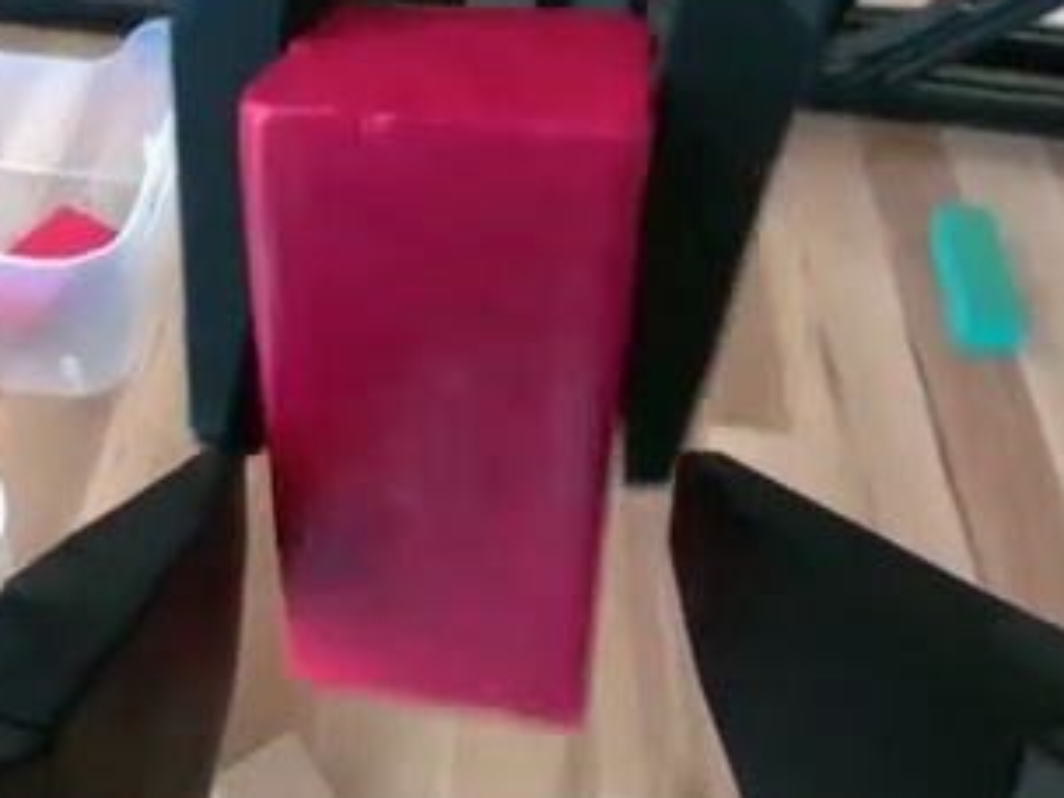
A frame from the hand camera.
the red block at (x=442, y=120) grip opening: 32 millimetres.
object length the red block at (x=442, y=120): 69 millimetres.
